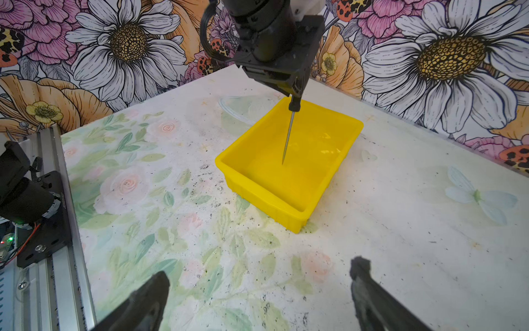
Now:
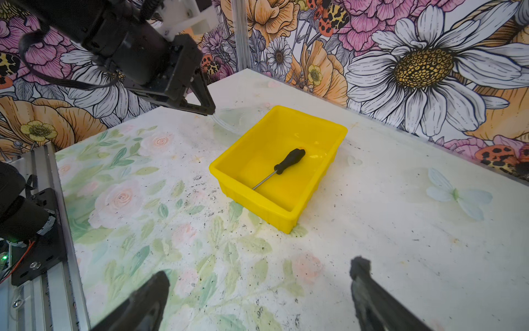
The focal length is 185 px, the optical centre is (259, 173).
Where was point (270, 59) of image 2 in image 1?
hidden
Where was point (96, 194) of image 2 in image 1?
[102, 179]
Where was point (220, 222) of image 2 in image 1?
[227, 214]
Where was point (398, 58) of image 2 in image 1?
[423, 47]
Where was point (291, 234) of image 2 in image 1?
[300, 229]
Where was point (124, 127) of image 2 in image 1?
[131, 112]
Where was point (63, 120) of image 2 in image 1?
[69, 102]
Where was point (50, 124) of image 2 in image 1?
[55, 105]
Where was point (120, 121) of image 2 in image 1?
[126, 105]
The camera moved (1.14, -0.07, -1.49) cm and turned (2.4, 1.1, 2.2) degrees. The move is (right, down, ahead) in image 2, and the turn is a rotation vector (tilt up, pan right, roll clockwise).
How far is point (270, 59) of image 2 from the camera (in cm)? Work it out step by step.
In image 1: hidden, so can't triangulate
Depth by eye ~ 74.6 cm
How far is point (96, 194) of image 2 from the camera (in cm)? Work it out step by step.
In image 1: (102, 179)
Lens distortion: small
Without the rotation = (102, 179) rotated by (-2.4, -1.1, -2.2) degrees = (96, 193)
Disparity in y = 193 - 194 = -1 px, too small to triangulate
Depth by eye ~ 40.9 cm
